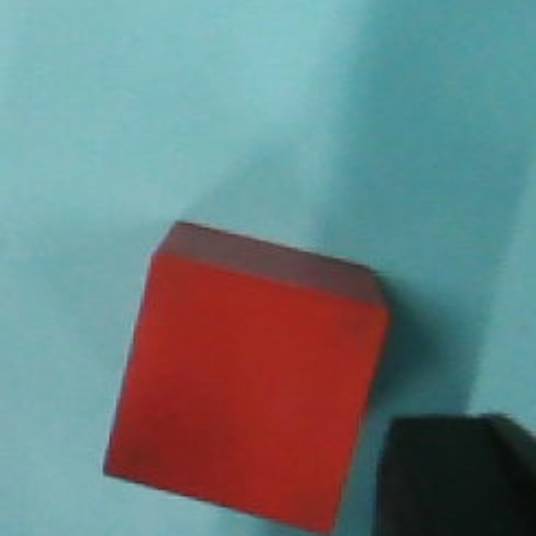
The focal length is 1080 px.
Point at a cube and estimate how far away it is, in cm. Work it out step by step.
Position in the image: (259, 335)
Opposite edges: (132, 347), (363, 404)
Size in pixels = sqrt((363 - 132)^2 + (404 - 347)^2) = 238 px
True size ≈ 3.4 cm
Distance = focal length * true size / size in pixels = 1080 * 3.4 / 238 = 15.4 cm
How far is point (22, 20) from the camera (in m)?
0.191
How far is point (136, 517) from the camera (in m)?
0.198
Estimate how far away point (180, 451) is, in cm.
16.0
